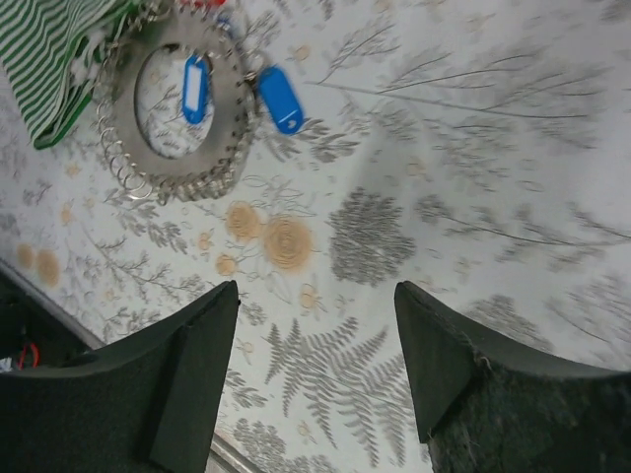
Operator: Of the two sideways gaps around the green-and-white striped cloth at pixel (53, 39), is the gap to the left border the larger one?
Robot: no
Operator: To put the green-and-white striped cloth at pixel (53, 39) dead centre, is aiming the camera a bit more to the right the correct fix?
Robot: no
